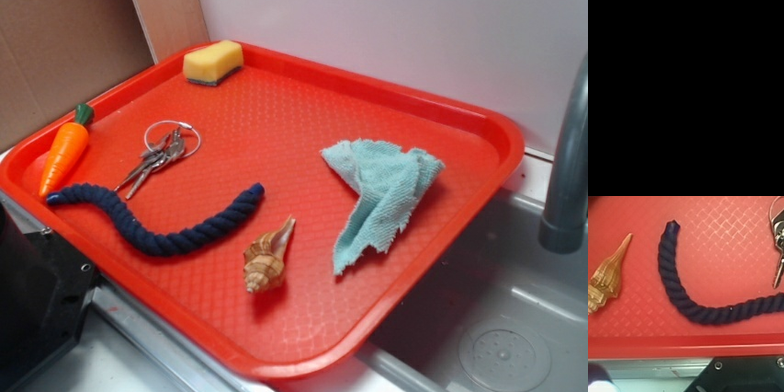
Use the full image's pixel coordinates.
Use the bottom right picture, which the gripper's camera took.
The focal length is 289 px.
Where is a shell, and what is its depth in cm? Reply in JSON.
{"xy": [607, 278], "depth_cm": 25.8}
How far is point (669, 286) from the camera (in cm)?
27.6
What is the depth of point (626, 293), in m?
0.284
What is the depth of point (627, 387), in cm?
27.9
